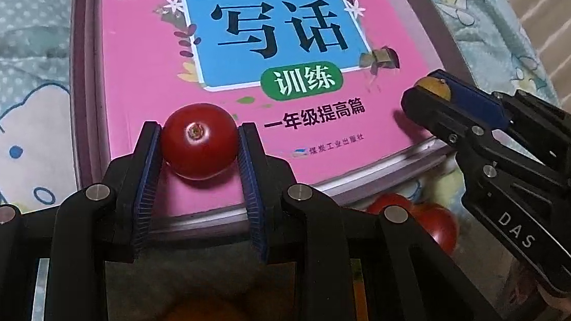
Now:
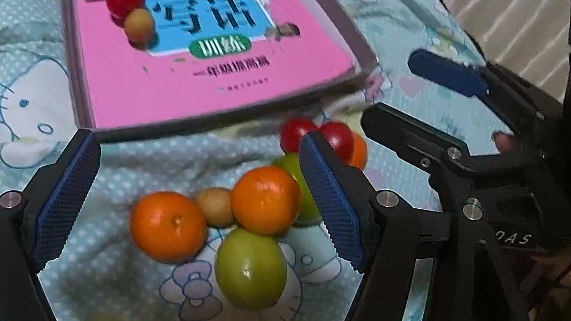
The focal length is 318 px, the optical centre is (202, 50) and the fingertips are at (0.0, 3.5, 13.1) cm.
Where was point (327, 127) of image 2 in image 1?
[430, 213]
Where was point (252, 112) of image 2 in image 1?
[343, 192]
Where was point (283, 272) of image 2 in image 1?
out of view
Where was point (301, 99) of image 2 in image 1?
[407, 177]
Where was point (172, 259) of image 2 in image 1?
out of view
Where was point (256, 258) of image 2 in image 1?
out of view
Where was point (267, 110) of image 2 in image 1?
[362, 189]
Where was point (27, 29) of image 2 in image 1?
[25, 39]
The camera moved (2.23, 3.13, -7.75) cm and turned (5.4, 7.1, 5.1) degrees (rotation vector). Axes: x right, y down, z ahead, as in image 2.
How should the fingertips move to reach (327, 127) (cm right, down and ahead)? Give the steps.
Match in image 1: (430, 213)
Lens distortion: too large to triangulate
Depth ≈ 18.5 cm
Right of the camera ≈ 7.9 cm
Down from the camera ≈ 4.9 cm
Offset = (right, down, depth) − fingertips = (7.9, 4.9, 18.5) − (0.0, 3.5, 13.1) = (7.9, 1.4, 5.4) cm
Would the fingertips close on that exact spot? no
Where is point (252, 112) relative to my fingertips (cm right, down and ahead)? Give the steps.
Match in image 1: (343, 192)
Lens distortion: too large to triangulate
Depth ≈ 19.1 cm
Right of the camera = (x − centre x) × depth / focal length = (252 − 202) × 19.1 / 318 = 3.0 cm
Down from the camera = (y − centre y) × depth / focal length = (112 − 50) × 19.1 / 318 = 3.7 cm
Offset = (right, down, depth) − fingertips = (3.0, 3.7, 19.1) − (0.0, 3.5, 13.1) = (3.0, 0.2, 6.0) cm
Would the fingertips close on that exact spot? no
